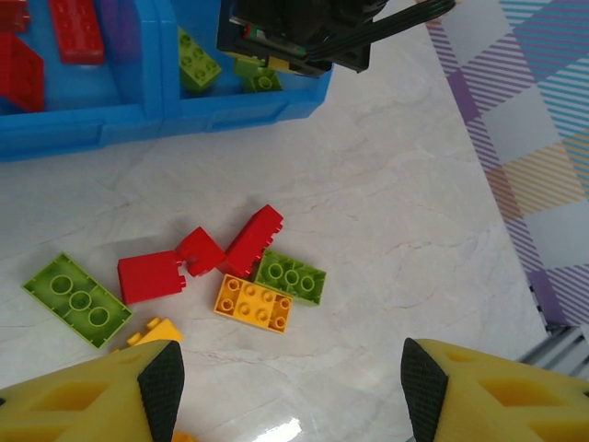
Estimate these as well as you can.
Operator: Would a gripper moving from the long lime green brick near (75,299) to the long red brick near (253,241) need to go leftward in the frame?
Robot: no
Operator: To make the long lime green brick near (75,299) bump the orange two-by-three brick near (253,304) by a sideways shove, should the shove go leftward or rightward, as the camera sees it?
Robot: rightward
